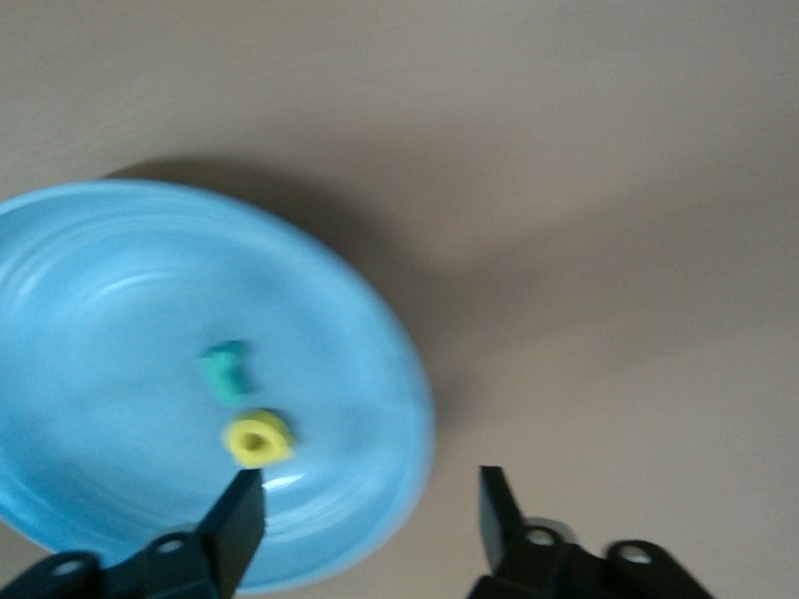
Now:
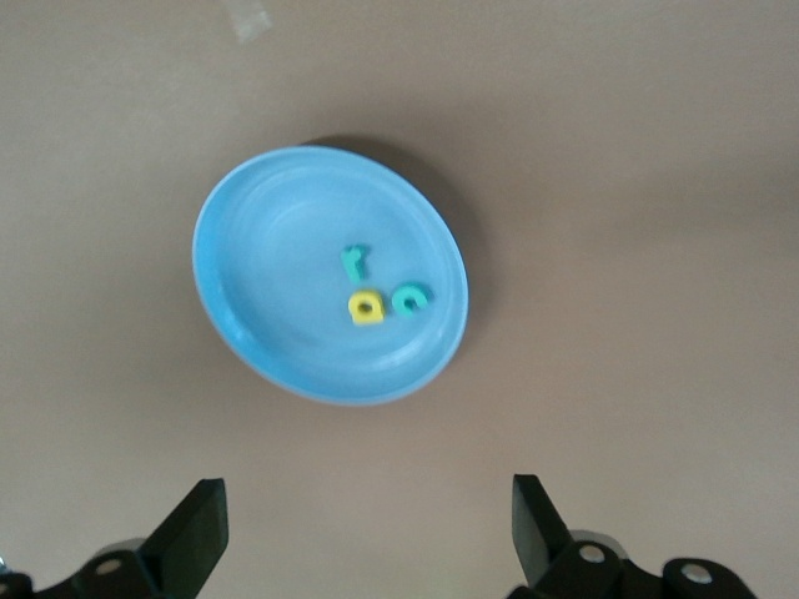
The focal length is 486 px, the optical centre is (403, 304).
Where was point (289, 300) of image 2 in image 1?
[123, 443]
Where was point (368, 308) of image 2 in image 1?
[263, 442]
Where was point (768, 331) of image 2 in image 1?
out of view
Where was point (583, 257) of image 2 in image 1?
[606, 323]
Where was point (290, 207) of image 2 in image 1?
[94, 290]
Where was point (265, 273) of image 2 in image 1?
[71, 406]
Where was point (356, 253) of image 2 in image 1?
[226, 359]
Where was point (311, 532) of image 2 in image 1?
out of view
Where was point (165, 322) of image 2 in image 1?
out of view
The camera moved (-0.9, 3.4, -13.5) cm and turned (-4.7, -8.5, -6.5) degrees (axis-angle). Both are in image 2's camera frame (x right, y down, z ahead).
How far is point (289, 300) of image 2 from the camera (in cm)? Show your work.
Same point in image 1: (123, 443)
Lens distortion: small
Corrected for the turn = (123, 443) rotated by (4.7, 8.5, 6.5) degrees = (205, 367)
Parallax in x = 205 - 289 = -84 px
Pixels from centre = 205 - 403 = -198 px
Depth = (focal length * move right - pixels from centre * move ahead) / parallax = (486 * (-0.9) - (-198) * (-13.5)) / (-84) = (-437.4 - 2673) / (-84) = -3110.4 / (-84) = 37.0 cm
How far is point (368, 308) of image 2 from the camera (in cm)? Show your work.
Same point in image 1: (263, 442)
Lens distortion: small
Corrected for the turn = (263, 442) rotated by (4.7, 8.5, 6.5) degrees = (328, 384)
Parallax in y = 384 - 308 = 76 px
Pixels from centre = 384 - 304 = 80 px
Depth = (focal length * move down - pixels from centre * move ahead) / parallax = (486 * 3.4 - 80 * (-13.5)) / 76 = (1652.4 - (-1080)) / 76 = 2732.4 / 76 = 36.0 cm
